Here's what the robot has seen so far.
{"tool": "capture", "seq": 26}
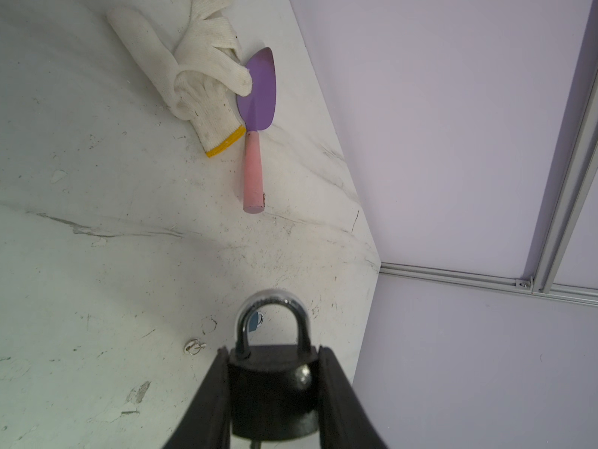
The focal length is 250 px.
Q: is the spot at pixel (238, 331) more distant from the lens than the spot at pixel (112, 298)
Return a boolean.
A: False
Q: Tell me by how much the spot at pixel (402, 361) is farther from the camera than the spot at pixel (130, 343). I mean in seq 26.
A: Looks like 52.4 cm.
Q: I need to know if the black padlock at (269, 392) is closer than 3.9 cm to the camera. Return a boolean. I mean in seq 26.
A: False
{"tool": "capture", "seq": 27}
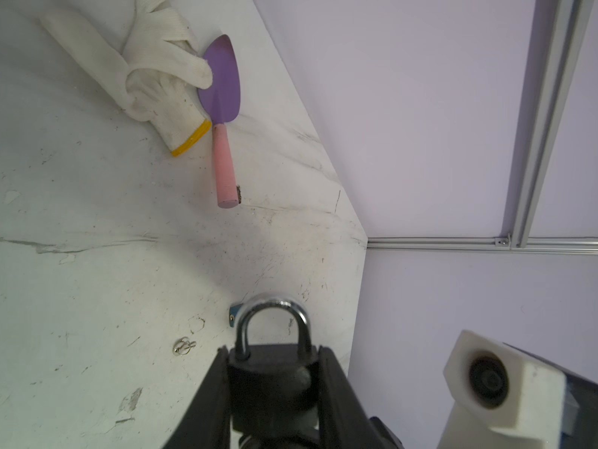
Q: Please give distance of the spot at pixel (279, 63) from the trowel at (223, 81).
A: Roughly 17.5 cm.
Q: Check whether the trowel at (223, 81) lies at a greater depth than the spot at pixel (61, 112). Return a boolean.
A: True
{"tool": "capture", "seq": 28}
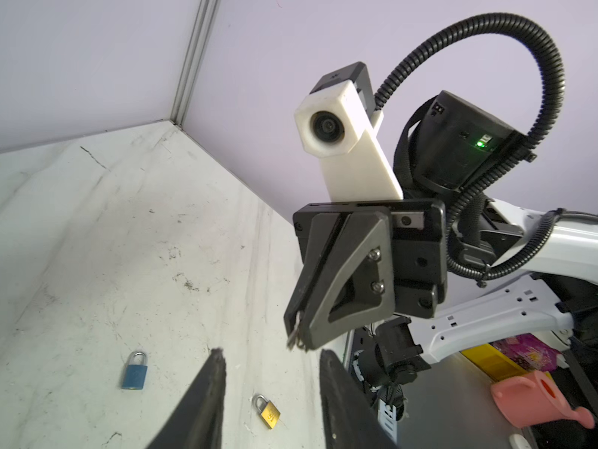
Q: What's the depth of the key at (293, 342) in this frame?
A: Estimated at 12.9 cm.
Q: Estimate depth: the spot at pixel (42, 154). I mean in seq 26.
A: Roughly 16.5 cm from the viewpoint.
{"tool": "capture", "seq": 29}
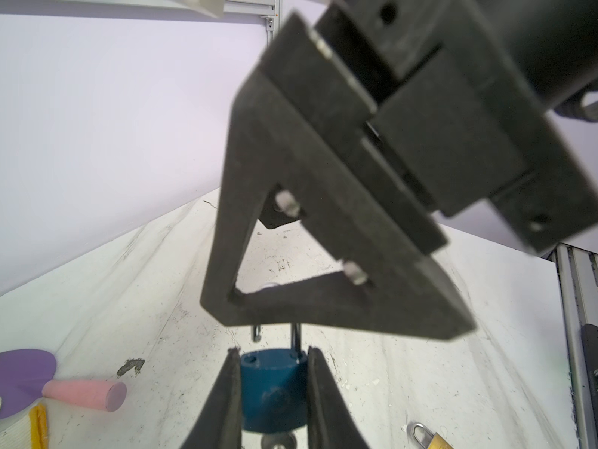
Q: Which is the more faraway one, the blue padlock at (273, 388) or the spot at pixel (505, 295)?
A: The farther one is the spot at pixel (505, 295).
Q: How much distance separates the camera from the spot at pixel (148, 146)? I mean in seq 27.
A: It's roughly 24.9 cm from the lens.
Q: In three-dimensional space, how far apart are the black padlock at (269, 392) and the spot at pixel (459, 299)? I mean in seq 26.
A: 86.2 cm
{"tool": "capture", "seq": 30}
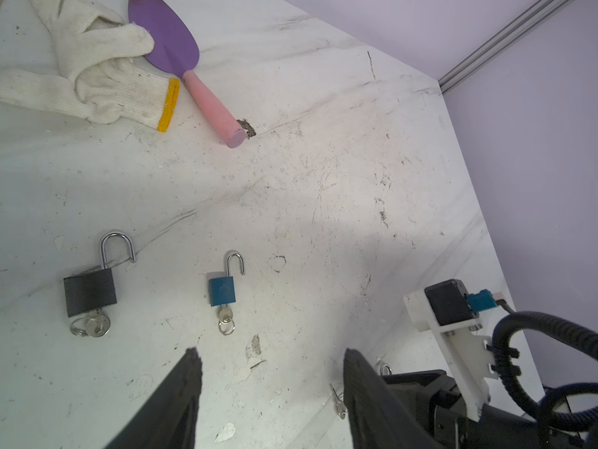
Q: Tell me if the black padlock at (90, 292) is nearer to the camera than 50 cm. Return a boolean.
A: True
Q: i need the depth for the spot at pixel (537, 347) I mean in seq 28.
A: Looks like 74.0 cm.
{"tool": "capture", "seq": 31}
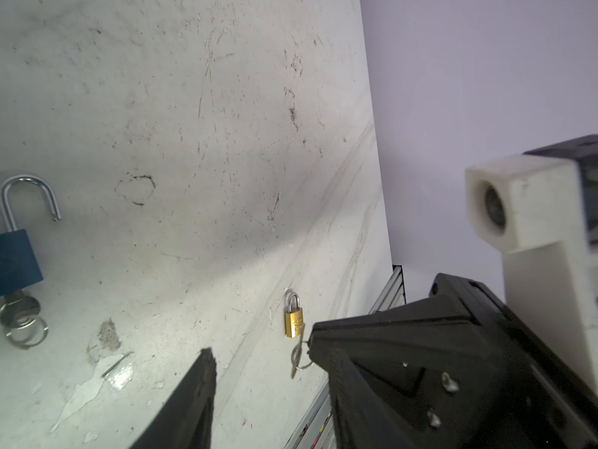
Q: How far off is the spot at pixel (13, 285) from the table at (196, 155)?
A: Around 12.8 cm, point to point.
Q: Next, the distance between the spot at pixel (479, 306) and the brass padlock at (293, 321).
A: Around 17.6 cm.
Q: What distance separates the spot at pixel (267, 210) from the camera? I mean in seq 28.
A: 71.0 cm from the camera.
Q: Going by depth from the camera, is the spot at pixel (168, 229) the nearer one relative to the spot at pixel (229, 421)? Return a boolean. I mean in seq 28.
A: False
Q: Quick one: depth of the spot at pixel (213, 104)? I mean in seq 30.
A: 27.4 cm.
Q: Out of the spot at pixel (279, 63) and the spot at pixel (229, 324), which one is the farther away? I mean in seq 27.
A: The spot at pixel (279, 63) is the farther one.
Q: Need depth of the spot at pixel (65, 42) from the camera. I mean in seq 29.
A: Estimated at 35.5 cm.
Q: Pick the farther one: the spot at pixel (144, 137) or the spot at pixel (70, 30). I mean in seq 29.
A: I'd go with the spot at pixel (144, 137).
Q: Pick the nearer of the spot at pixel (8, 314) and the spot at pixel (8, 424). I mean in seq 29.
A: The spot at pixel (8, 424) is nearer the lens.
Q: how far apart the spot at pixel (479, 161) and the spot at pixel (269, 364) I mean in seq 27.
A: My estimate is 65.4 cm.
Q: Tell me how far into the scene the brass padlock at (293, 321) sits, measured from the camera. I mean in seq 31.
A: Estimated at 27.4 cm.
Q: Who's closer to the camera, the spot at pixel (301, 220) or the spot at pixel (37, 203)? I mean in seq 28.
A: The spot at pixel (301, 220) is closer to the camera.
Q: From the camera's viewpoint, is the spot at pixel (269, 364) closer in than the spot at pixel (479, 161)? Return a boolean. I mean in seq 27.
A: True
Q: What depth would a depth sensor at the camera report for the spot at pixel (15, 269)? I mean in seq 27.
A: It's 16.4 cm away.
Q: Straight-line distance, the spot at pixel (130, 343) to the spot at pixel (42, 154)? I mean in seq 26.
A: I get 16.3 cm.
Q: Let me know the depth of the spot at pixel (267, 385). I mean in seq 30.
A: Depth: 25.2 cm.
